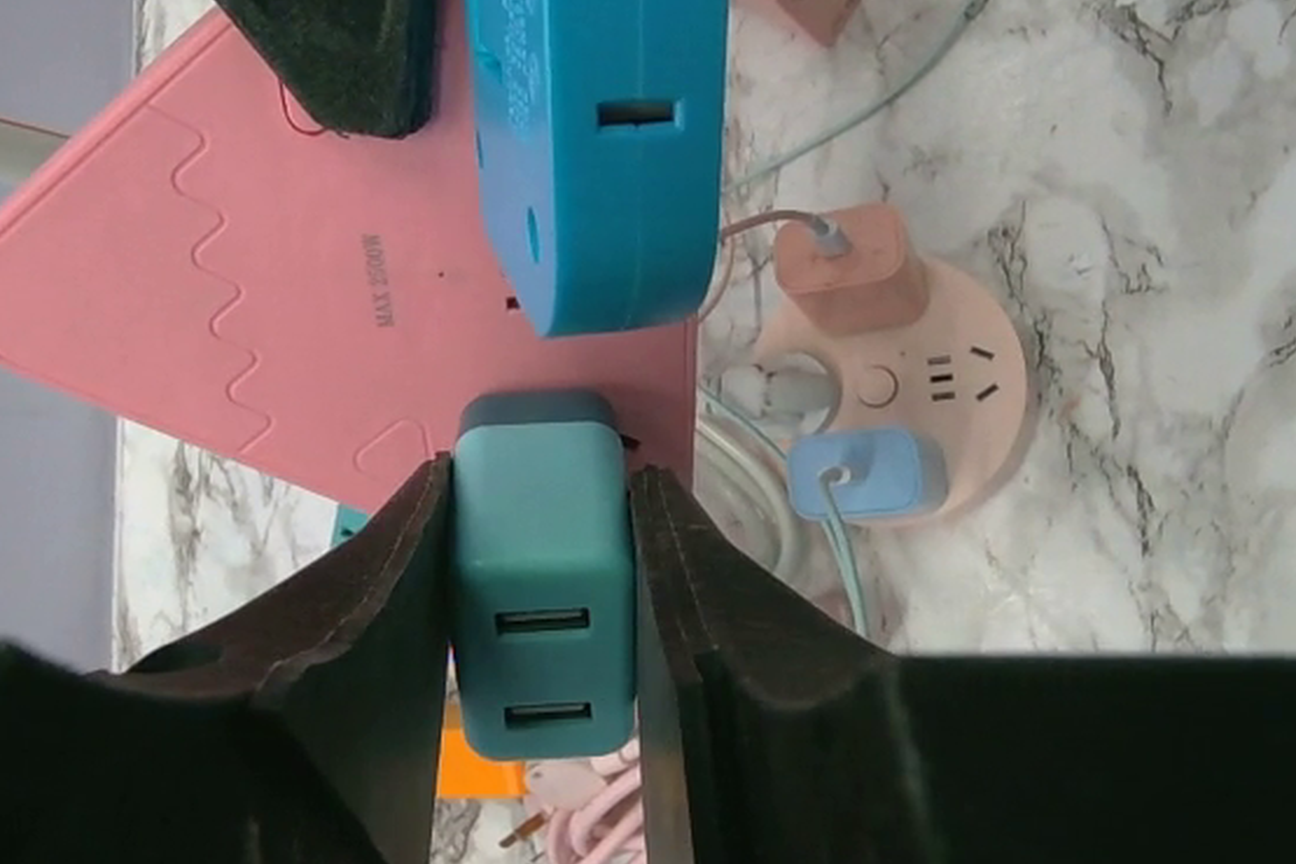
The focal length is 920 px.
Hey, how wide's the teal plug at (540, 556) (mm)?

19 mm.

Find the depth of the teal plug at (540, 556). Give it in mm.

116 mm.

